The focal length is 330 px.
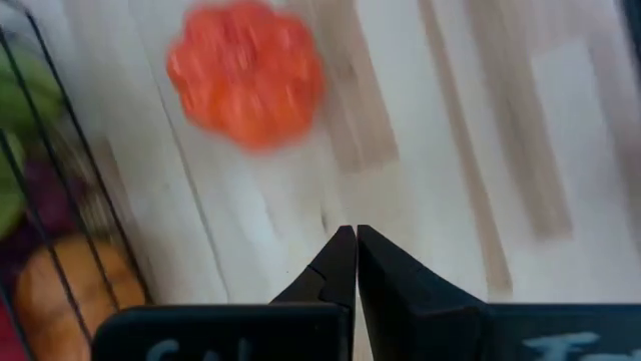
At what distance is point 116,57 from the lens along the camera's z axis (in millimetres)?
208

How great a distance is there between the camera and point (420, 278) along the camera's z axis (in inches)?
2.68

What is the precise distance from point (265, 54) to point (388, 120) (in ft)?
0.273

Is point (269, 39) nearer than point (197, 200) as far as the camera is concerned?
Yes

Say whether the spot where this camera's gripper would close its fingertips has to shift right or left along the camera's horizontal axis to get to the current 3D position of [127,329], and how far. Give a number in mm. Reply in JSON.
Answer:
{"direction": "left", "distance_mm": 32}

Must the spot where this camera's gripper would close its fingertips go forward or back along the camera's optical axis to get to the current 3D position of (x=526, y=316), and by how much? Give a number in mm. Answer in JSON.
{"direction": "back", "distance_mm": 75}

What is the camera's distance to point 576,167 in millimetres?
191

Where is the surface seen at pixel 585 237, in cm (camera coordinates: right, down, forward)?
(15.8, 3.2, 19.3)

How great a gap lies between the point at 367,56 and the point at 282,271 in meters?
0.144

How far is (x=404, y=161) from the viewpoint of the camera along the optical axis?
19.9 cm

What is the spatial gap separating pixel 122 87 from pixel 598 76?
0.292 metres

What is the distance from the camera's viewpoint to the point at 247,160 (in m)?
0.206

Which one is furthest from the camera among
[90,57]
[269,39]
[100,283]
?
[90,57]

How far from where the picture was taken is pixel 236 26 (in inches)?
6.06

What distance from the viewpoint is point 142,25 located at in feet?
0.675

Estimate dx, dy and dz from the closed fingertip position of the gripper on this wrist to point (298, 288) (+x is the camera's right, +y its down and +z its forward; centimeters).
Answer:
(-1.5, 0.2, -4.5)

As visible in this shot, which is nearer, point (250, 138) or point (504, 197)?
point (250, 138)

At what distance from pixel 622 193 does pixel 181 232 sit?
0.273 meters

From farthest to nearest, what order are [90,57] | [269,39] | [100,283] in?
[90,57] → [100,283] → [269,39]

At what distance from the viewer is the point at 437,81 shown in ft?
0.637

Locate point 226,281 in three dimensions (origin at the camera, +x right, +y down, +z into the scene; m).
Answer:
(-0.064, 0.064, 0.213)

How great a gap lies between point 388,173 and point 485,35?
3.91 inches

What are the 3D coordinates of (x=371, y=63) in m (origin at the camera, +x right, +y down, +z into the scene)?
(0.029, -0.073, 0.196)

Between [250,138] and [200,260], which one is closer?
[250,138]

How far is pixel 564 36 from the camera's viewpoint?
18.7 cm

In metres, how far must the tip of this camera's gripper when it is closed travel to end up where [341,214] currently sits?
0.094

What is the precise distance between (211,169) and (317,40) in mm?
105
